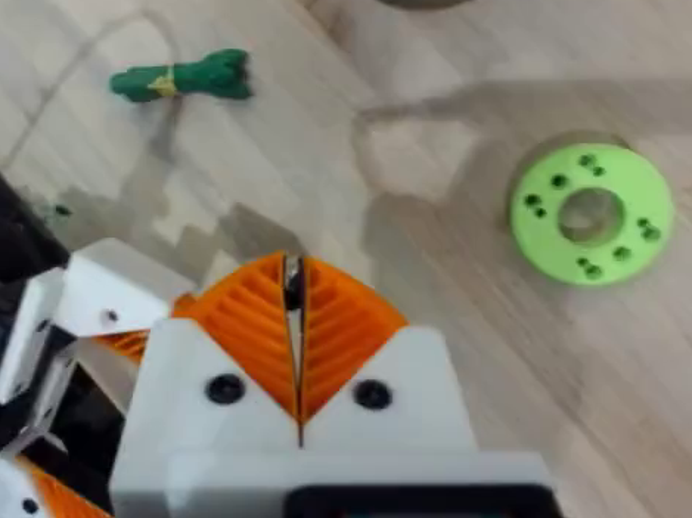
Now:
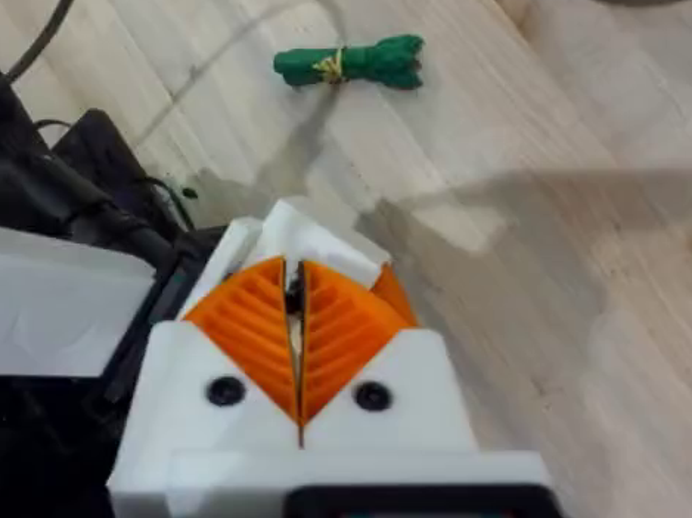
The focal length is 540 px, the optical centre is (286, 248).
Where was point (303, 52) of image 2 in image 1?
[137, 73]
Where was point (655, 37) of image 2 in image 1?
[448, 36]
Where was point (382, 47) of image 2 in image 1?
[208, 63]
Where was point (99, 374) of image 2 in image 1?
out of view
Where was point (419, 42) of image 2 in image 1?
[243, 54]
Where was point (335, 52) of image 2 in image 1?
[166, 71]
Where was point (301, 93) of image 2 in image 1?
[147, 109]
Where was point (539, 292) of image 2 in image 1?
[379, 276]
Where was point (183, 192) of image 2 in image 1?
[56, 210]
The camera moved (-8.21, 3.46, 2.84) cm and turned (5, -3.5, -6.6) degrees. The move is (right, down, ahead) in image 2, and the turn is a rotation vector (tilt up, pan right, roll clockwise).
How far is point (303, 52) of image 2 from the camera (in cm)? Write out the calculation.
In image 1: (137, 73)
Lens distortion: small
With the camera's turn undone = (137, 73) rotated by (-5, 3.5, 6.6) degrees = (193, 112)
Disparity in x = 193 - 303 = -110 px
Pixels from centre = 193 - 286 = -93 px
Depth = (focal length * move right - pixels from centre * move ahead) / disparity = (540 * (-8.21) - (-93) * 2.84) / (-110) = (-4433.4 - (-264.12)) / (-110) = -4169.28 / (-110) = 37.9 cm
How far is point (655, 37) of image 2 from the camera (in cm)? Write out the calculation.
In image 1: (448, 36)
Lens distortion: small
With the camera's turn undone = (448, 36) rotated by (-5, 3.5, 6.6) degrees = (500, 106)
Disparity in x = 500 - 655 = -155 px
Pixels from centre = 500 - 286 = 214 px
Depth = (focal length * move right - pixels from centre * move ahead) / disparity = (540 * (-8.21) - 214 * 2.84) / (-155) = (-4433.4 - 607.76) / (-155) = -5041.16 / (-155) = 32.5 cm
